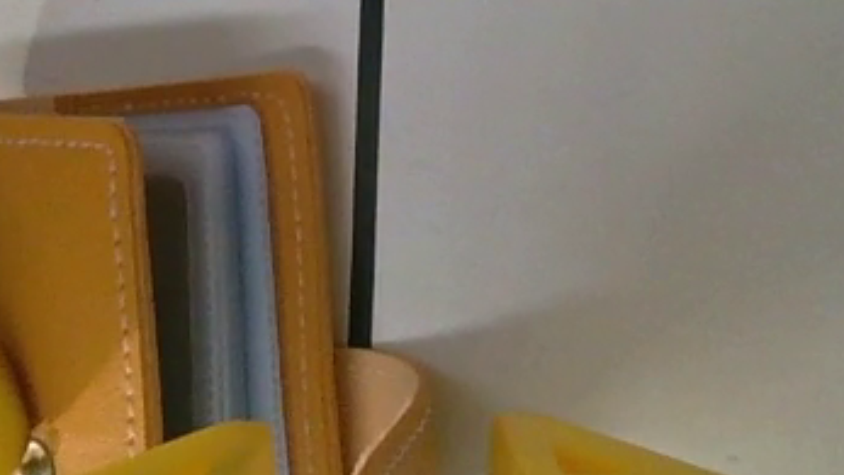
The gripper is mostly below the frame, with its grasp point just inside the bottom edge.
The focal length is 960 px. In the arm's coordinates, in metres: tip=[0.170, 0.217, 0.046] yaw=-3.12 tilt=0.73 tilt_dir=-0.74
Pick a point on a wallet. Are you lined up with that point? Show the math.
Wallet: pixel (127, 237)
Where the gripper would land if lowered vertically: (534, 383)
Error right in the image ≈ -0.044 m
Error up in the image ≈ 0.020 m
Image right, in the arm's axes = (cos(yaw), sin(yaw)) = (cos(-3.12), sin(-3.12)) = (-1.000, -0.022)
Image up, in the arm's axes = (-sin(yaw), cos(yaw)) = (0.022, -1.000)
Move = error right × image right + error up × image up = -0.044 × (-1.000, -0.022) + 0.020 × (0.022, -1.000) = (0.044, -0.019) m
Target = tip + move = (0.170, 0.217) + (0.044, -0.019) = (0.214, 0.198) m
Distance to move = √(0.044² + (-0.019)²) = 0.048 m
Lined up (within 0.02 m)? 0.048 ≥ 0.02, so no
